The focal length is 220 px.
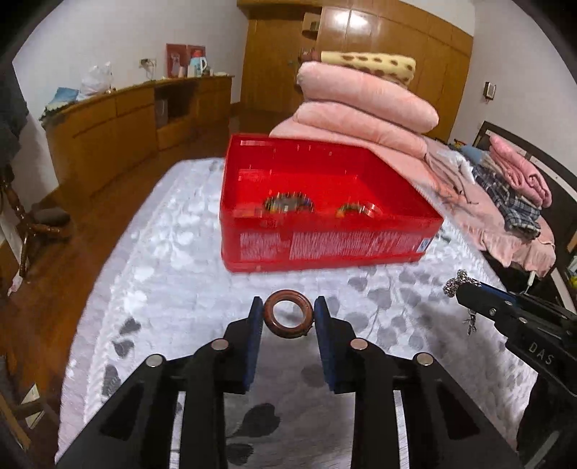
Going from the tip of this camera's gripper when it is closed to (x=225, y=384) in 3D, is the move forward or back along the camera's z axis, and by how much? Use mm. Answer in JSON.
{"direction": "back", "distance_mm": 67}

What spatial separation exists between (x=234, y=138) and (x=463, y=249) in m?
0.42

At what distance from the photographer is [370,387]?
5.5cm

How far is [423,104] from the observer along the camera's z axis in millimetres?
692

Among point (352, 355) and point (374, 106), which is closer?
point (352, 355)

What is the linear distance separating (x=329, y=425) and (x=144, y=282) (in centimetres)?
19.8

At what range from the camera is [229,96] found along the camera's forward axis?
2.21 m

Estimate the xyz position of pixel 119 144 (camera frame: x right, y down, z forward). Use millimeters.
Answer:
(-1132, -676, 1041)

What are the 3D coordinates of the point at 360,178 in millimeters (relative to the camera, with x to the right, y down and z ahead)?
(139, -130, 401)

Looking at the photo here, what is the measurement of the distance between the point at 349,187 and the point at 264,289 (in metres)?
0.26

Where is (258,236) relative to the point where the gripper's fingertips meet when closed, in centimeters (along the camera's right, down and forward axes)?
(-2.4, -4.2, 4.6)

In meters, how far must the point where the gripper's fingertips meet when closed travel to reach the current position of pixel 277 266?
0.08

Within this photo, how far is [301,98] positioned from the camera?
3.02 meters

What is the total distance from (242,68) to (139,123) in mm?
2788

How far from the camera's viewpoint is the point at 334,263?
0.716 feet

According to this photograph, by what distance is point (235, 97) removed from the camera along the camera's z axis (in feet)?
10.10

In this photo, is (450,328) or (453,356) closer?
(453,356)

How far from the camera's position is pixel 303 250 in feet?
0.65

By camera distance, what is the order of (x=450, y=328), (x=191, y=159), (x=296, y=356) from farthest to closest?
(x=191, y=159)
(x=450, y=328)
(x=296, y=356)

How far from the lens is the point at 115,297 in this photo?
0.16 metres

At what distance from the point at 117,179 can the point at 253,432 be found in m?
1.68

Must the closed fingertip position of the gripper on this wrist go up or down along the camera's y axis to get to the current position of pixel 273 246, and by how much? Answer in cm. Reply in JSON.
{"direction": "up", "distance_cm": 3.4}

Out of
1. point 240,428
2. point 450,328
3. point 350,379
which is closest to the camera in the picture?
point 350,379

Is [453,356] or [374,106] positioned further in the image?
[374,106]

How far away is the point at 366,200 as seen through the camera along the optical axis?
351 mm

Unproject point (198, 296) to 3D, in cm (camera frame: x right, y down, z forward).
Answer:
(-7.9, 4.4, 17.9)

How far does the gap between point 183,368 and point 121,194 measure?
1446 mm
